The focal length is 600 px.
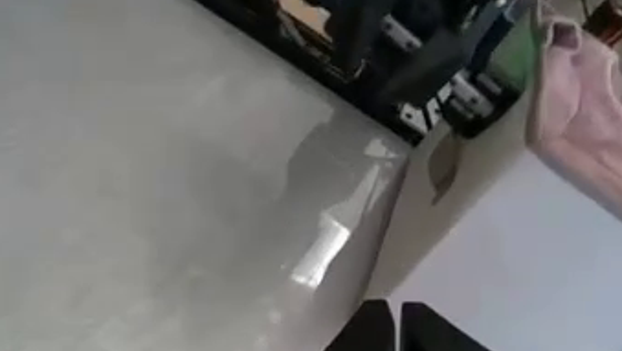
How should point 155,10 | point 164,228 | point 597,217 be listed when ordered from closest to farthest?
point 597,217, point 164,228, point 155,10

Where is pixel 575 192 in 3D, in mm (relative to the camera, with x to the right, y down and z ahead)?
(150, 10, 328)

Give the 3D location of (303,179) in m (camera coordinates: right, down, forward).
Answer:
(-0.007, 0.005, 0.622)

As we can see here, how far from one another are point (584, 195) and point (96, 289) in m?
0.32

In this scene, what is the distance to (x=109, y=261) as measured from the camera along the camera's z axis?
426mm

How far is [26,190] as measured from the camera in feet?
1.42

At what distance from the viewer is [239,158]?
592 mm

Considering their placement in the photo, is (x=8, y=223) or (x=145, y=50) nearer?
(x=8, y=223)

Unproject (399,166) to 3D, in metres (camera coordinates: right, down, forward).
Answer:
(0.109, -0.010, 0.730)

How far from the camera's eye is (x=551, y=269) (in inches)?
13.92

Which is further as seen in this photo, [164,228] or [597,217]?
[164,228]

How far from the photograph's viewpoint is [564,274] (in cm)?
35.2

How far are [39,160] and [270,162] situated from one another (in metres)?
0.23

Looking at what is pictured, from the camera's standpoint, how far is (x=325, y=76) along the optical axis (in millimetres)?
763

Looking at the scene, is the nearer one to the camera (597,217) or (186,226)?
(597,217)

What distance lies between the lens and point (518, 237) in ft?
1.16

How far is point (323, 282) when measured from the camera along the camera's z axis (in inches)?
20.57

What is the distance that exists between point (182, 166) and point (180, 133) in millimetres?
47

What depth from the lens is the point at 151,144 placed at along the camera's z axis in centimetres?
54.2

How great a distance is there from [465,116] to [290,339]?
21.8 centimetres

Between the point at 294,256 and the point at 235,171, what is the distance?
0.11 metres

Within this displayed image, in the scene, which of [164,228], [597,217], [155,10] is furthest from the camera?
[155,10]

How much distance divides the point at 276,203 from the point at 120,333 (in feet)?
0.72
